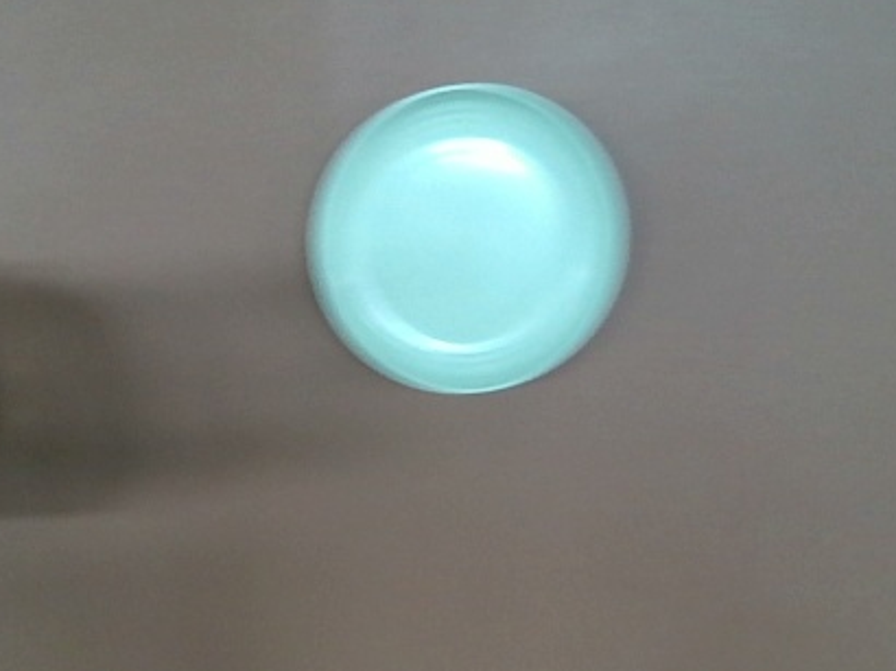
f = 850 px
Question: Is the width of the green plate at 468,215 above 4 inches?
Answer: yes

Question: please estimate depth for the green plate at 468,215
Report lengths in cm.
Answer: about 55.6 centimetres

